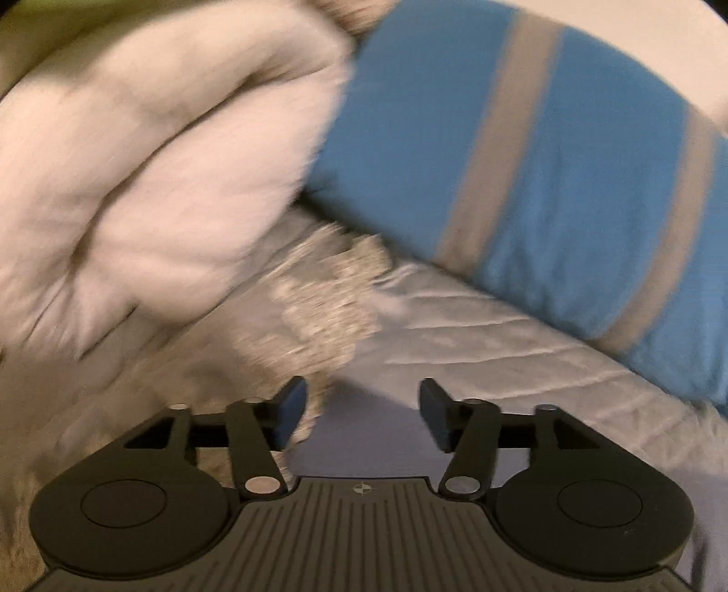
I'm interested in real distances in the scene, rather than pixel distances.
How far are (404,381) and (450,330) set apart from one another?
0.253 feet

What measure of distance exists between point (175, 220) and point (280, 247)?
14.7 cm

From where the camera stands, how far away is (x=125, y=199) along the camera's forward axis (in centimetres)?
19.8

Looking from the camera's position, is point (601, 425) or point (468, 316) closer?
point (601, 425)

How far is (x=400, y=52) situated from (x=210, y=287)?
0.291 metres

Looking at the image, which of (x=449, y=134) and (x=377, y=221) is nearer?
(x=449, y=134)

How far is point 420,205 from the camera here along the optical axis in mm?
317

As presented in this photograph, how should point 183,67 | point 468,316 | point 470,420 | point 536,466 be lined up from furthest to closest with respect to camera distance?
point 468,316
point 183,67
point 470,420
point 536,466

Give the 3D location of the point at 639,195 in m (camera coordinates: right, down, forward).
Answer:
(0.237, -0.092, 0.208)

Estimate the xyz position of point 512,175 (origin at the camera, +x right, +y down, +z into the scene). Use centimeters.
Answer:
(13.3, -11.4, 26.9)

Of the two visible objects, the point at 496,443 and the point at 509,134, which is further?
the point at 509,134

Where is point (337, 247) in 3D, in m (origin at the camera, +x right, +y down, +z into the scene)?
(-0.026, -0.055, 0.340)

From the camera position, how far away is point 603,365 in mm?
283

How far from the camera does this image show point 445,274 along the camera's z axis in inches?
14.05

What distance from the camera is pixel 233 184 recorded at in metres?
0.244

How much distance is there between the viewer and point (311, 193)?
35.8 centimetres

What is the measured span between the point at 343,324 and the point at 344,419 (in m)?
0.085

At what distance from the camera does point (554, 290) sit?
0.971 ft

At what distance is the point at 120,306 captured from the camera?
23.0cm

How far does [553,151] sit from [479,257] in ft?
0.422

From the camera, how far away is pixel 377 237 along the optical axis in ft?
1.165

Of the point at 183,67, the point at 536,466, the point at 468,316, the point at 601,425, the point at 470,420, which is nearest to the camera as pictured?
the point at 536,466

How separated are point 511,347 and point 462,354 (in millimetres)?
54
